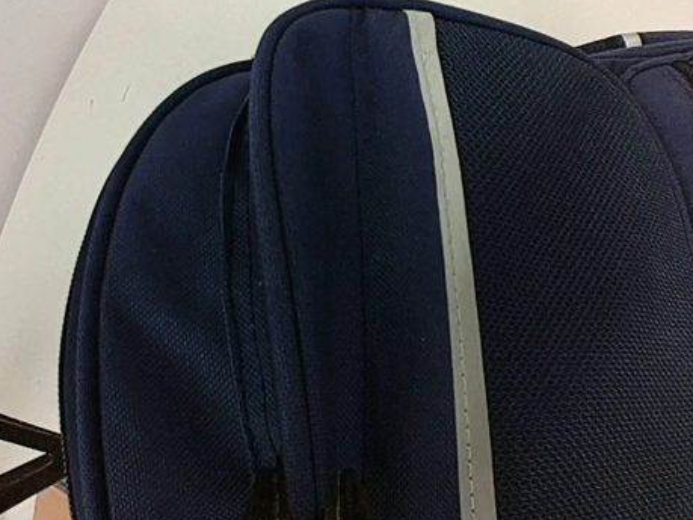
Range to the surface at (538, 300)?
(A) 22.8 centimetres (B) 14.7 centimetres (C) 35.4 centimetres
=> (B)
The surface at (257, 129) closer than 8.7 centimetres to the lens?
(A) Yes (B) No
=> (B)
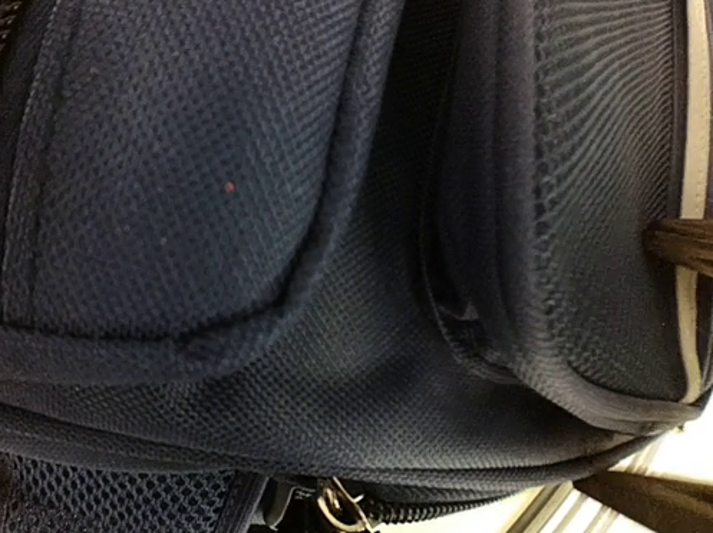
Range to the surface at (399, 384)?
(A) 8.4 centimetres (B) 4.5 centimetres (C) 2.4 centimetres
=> (A)
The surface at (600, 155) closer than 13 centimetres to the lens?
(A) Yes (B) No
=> (A)
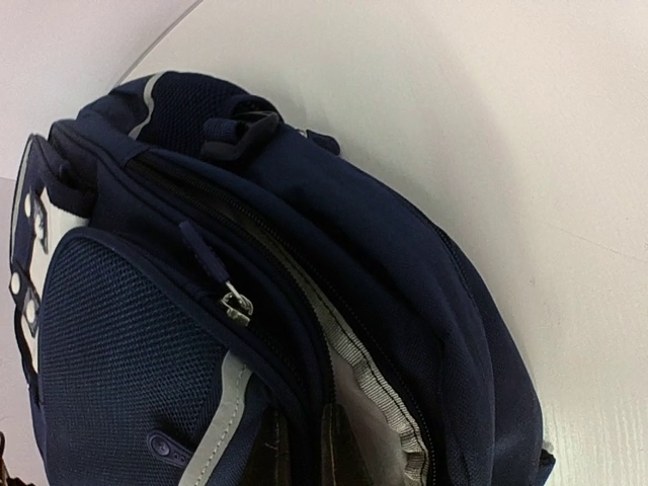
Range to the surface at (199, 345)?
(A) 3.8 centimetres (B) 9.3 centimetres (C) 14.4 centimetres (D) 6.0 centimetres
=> (B)
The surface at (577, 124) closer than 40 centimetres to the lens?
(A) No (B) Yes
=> (B)
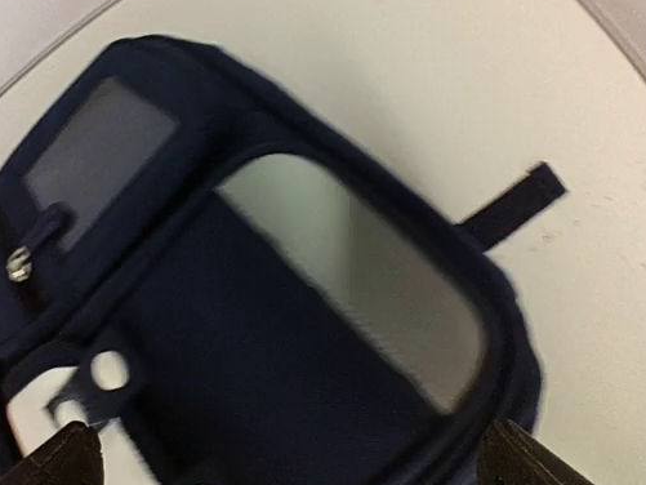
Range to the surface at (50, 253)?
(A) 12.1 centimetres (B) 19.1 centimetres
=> (B)
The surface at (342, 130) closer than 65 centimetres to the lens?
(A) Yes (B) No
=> (A)
